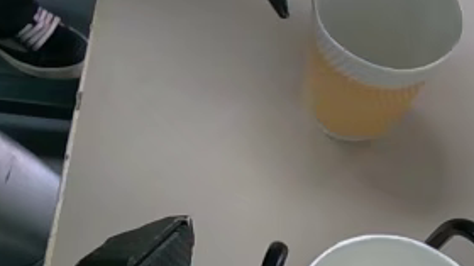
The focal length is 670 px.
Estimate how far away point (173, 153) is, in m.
0.344
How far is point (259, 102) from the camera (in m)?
0.364
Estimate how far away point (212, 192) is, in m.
0.337
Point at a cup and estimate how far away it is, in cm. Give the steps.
Location: (386, 11)
Opposite edges: (314, 38), (451, 51)
Size in the image = sqrt((451 - 314)**2 + (51 - 38)**2) = 138 px
True size ~ 6.2 cm
Depth = focal length * true size / size in the image = 670 * 6.2 / 138 = 30.1 cm
